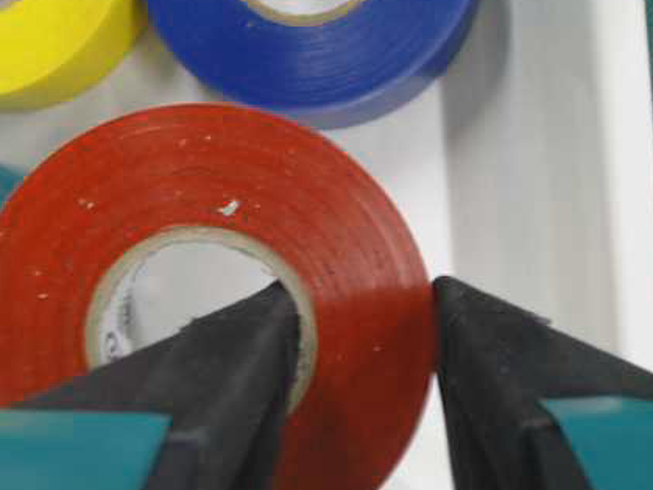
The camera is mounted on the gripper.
(1) How far apart are the point at 599,3 and the red-orange tape at 184,206 in real space, point to point (cm)? Just the number.
Solution: 9.1
(2) How far apart are the point at 262,326 and the point at 343,30 in real space, point to point (cm)? Just the number.
Solution: 9.7
(3) How far apart are the point at 452,99 and the point at 510,186 in real space, point to point (cm)? Just the number.
Solution: 2.3
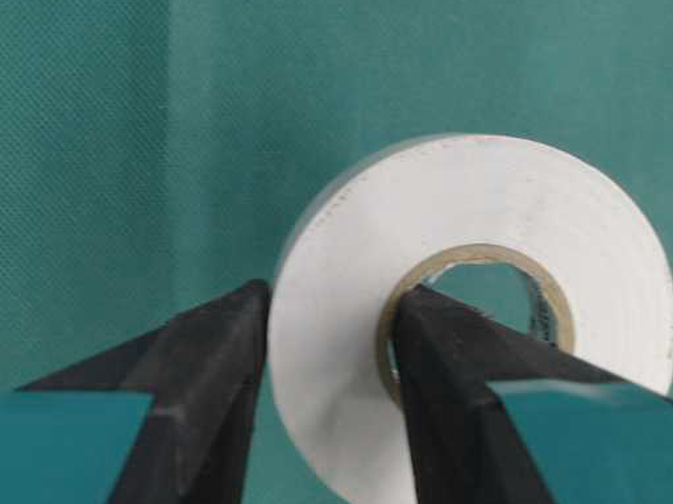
(4) How far apart are the point at 624,262 and the white roll at 336,278 in real space, point to point (cm)? Just the number.
Solution: 5.0
(5) How far apart are the point at 464,444 and the point at 150,452 in real space, point to point (cm)? Just the number.
Solution: 3.4
(6) How far apart are the point at 387,455 and the point at 102,24 in real space, point to point (cm)? Just the number.
Solution: 13.0
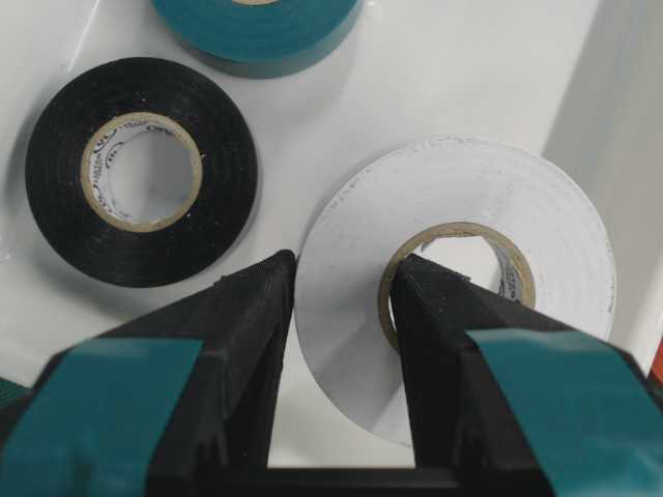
(7) How far apart are the black roll at 140,171 and the white roll at 466,217 in real space, point to point (cm)? Just the number.
Solution: 12.9
(8) How far apart are the point at 197,44 and the point at 545,247 in real space, point to point (cm)? Just the number.
Solution: 12.6
(9) How far apart are the point at 493,15 and the point at 523,64 in real space, point to point (cm)? Just the number.
Solution: 2.0
